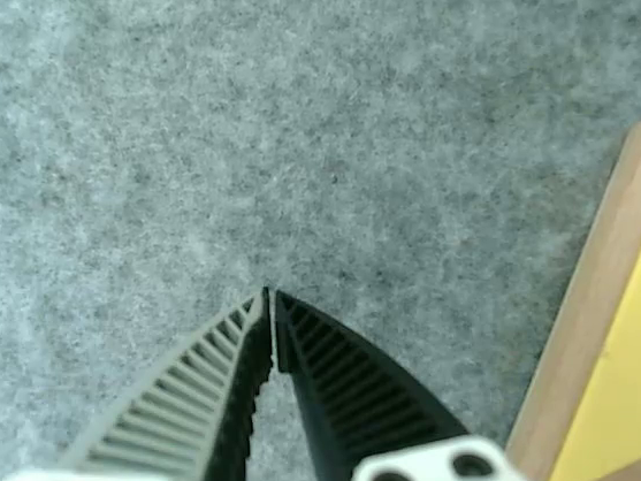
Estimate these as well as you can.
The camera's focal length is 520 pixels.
Question: The spot at pixel (x=115, y=359) is it farther from camera than the spot at pixel (x=198, y=453)?
Answer: yes

Question: Depth estimate for the spot at pixel (x=282, y=417), please. Answer in cm.
Answer: 15.2

Question: What's the z-distance of the spot at pixel (x=473, y=163) from the camera, in cm?
Answer: 14.7

